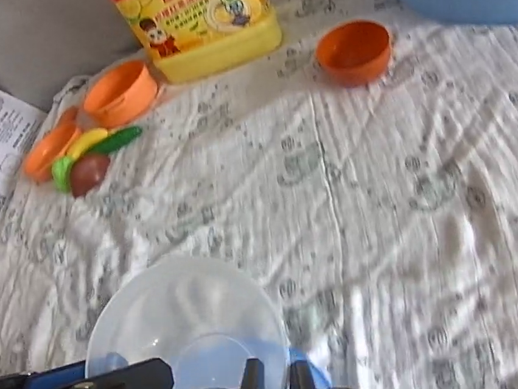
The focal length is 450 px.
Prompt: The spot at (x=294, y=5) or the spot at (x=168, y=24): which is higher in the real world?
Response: the spot at (x=168, y=24)

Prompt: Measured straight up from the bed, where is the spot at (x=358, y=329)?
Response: approximately 0 centimeters

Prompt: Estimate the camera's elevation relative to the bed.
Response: approximately 24 centimeters

